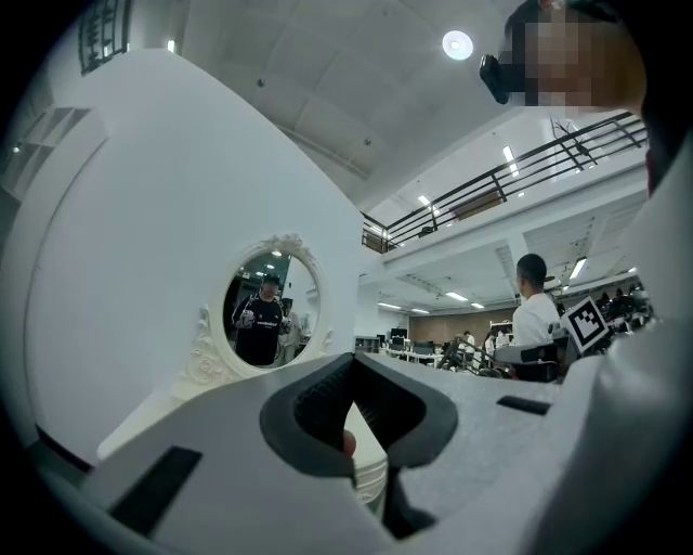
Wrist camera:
Query: From where the camera sits, does pixel (365, 278) lie nearer than pixel (275, 352)? Answer yes or no.
Result: no
Query: Which is farther away in this picture, pixel (384, 266) or pixel (340, 283)?
Result: Pixel (384, 266) sits farther back.
Query: Quick one: depth of pixel (393, 273)? Give it in feet.
Result: Around 11.2 feet.
Query: Pixel (350, 140) or pixel (342, 295), which one's closer?
Result: I'd say pixel (342, 295).
Query: Judging from the image, how far is pixel (342, 295) from pixel (384, 266)? Give it in feet.
Result: About 9.0 feet, straight-line.
